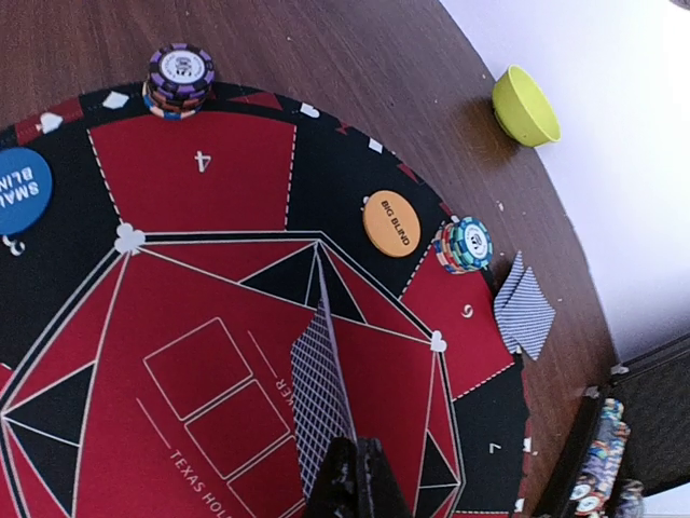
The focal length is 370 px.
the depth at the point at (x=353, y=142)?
10.3 inches
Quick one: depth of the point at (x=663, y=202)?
14.1 inches
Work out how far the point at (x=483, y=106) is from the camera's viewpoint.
16.0 inches
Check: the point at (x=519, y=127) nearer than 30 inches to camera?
Yes
